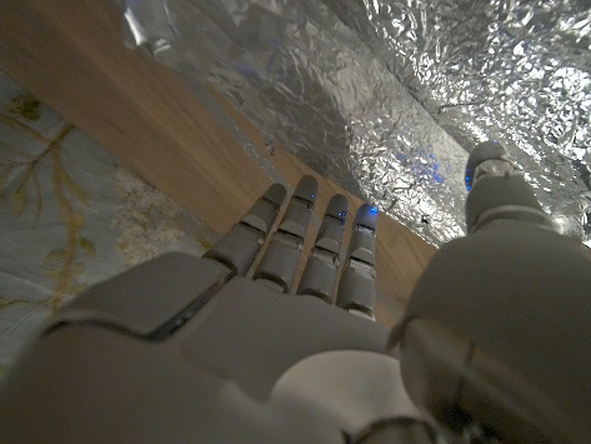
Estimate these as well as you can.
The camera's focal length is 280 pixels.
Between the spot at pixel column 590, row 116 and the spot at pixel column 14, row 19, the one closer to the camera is the spot at pixel column 590, row 116.
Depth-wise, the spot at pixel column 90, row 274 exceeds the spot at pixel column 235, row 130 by 13 centimeters.
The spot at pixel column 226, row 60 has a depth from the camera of 13 centimeters.
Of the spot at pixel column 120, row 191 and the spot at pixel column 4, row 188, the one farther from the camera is the spot at pixel column 120, row 191.
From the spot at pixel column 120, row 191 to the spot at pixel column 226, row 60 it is 37 centimeters.
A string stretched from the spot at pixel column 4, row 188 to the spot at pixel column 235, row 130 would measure 28 centimeters.
